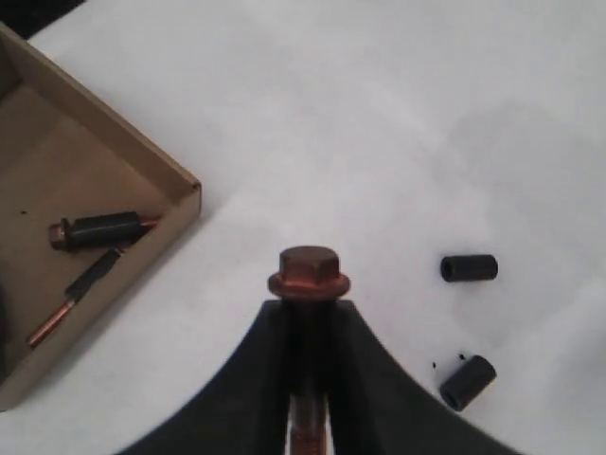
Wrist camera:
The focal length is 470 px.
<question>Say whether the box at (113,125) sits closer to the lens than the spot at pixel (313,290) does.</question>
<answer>No</answer>
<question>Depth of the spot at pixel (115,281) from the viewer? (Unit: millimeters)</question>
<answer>Around 252 mm</answer>
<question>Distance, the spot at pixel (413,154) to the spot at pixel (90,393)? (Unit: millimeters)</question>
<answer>Around 265 mm</answer>
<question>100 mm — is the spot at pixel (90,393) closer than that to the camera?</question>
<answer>No</answer>
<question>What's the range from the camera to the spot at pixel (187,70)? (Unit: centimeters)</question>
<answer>Around 33.9 cm</answer>
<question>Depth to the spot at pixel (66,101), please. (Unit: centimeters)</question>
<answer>Around 28.8 cm</answer>
